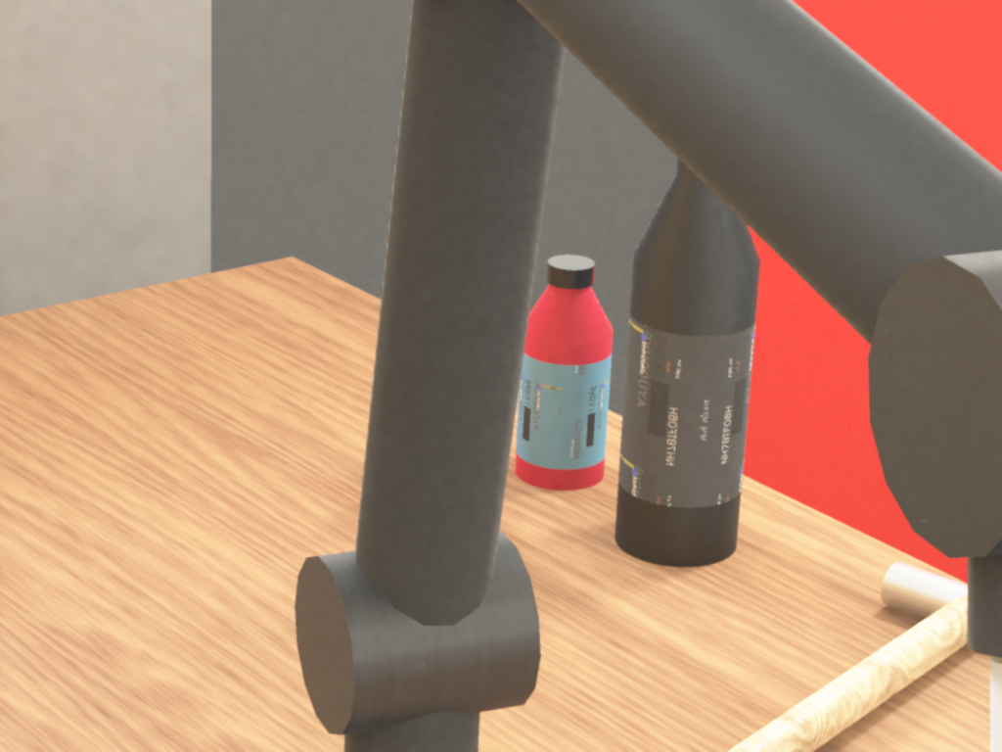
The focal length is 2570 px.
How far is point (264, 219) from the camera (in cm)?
488.8
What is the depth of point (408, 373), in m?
1.058
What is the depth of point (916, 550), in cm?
305.2
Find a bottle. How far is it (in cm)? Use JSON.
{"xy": [687, 380], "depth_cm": 152.3}
